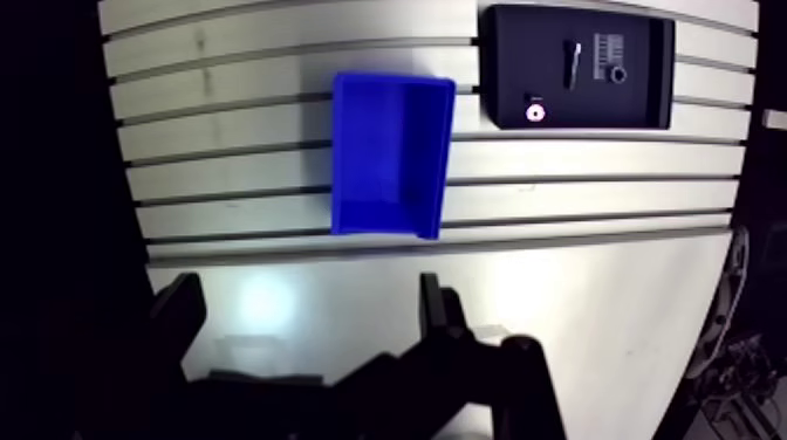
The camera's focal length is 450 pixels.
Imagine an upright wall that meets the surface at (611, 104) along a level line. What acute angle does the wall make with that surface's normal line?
roughly 3 degrees

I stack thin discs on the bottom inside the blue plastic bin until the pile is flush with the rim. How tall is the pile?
roughly 7.2cm

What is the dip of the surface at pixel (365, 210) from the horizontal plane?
roughly 69 degrees

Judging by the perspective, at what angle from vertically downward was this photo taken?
roughly 22 degrees

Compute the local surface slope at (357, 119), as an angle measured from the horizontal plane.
roughly 2 degrees

